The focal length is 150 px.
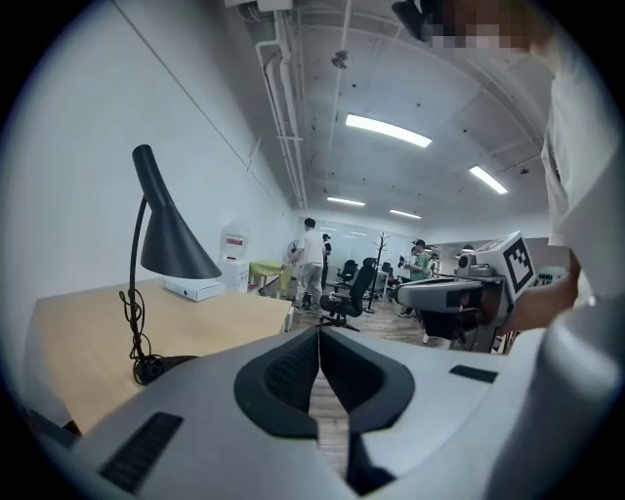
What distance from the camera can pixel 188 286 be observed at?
0.654 metres

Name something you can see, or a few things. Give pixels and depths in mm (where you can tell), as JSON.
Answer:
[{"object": "white box", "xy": [194, 288], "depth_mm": 649}, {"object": "lamp", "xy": [165, 234]}]

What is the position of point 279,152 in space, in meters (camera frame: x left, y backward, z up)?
(0.787, -2.930, 2.291)

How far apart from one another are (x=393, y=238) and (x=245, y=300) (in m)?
4.989

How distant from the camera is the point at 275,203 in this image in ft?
11.214

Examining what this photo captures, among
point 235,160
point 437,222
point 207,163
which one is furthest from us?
point 437,222

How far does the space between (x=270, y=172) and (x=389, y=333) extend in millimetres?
3616

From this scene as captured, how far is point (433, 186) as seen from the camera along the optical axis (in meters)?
3.567

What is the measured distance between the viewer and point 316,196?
4.990 meters

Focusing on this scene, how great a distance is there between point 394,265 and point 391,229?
1.224 m

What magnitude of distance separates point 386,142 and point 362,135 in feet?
1.804

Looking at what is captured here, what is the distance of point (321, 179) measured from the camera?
466.3 cm

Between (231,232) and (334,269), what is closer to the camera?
(231,232)

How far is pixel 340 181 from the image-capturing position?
475.6 cm

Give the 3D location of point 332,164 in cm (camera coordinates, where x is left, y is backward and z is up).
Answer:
(-53.9, -394.5, 262.1)

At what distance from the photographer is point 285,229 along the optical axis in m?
4.833

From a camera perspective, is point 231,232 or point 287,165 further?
point 287,165

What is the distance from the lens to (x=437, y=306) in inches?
5.48
